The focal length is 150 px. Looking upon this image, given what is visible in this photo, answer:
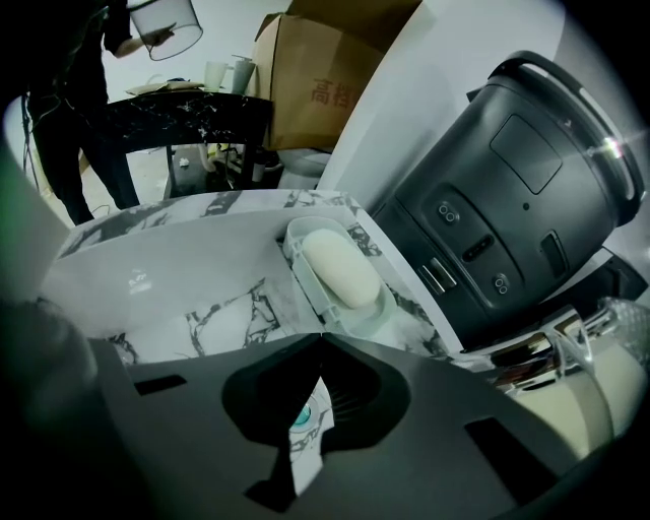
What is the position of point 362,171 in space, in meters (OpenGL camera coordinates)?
(0.135, 0.319, -0.508)

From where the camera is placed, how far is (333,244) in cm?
14.0

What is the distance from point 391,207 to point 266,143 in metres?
0.483

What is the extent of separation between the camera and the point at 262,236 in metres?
0.139

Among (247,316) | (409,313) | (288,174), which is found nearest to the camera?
(409,313)

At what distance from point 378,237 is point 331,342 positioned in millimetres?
119

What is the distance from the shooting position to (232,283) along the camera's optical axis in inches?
7.18

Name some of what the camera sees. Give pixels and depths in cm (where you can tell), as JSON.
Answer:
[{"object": "soap dish", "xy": [378, 311], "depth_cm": 14.9}, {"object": "marble sink", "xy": [172, 254]}]

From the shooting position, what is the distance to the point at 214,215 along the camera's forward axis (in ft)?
0.306

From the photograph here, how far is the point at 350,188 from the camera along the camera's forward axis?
56.7 centimetres

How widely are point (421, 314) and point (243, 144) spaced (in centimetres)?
61.9

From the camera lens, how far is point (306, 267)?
13.5 cm

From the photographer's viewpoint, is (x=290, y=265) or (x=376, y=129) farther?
(x=376, y=129)

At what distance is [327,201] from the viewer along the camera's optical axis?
0.533 ft

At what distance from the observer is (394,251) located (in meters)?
0.162

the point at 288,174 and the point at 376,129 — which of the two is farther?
the point at 288,174

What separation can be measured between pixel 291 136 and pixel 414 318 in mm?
635

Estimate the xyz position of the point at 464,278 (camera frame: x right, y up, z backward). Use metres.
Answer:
(0.368, -0.053, -0.321)
